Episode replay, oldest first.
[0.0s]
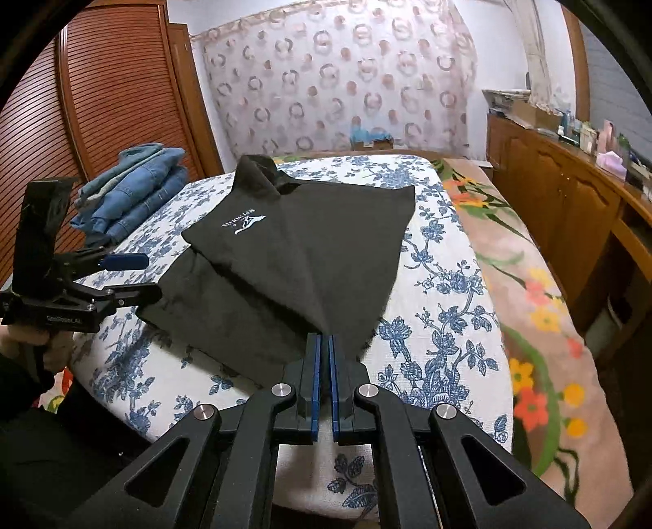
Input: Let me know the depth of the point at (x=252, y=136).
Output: 2.00 metres, roughly.
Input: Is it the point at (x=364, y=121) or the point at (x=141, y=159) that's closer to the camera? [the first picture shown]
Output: It looks like the point at (x=141, y=159) is nearer.
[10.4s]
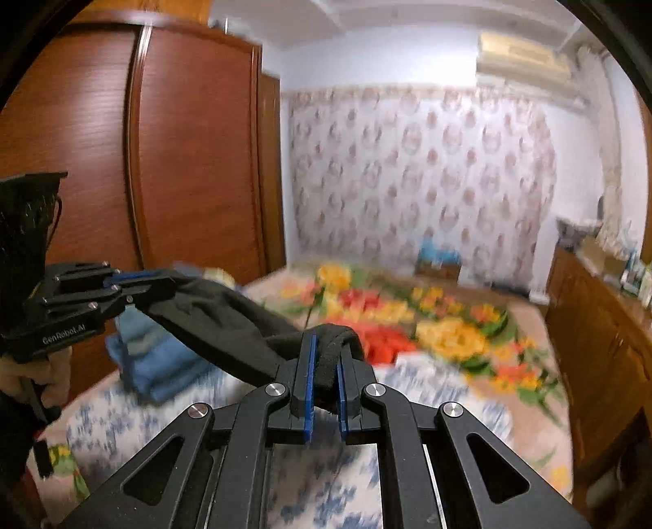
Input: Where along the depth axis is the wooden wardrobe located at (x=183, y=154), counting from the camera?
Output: Maybe 0.83 metres.
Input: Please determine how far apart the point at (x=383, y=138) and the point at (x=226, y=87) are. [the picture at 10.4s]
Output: Looks like 1.27 metres.
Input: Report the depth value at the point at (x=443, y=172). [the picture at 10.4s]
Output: 1.64 metres.
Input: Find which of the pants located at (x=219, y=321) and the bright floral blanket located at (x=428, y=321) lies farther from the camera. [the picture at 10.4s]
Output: The farther one is the bright floral blanket.
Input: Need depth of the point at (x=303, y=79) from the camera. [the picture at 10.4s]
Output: Approximately 1.80 metres.
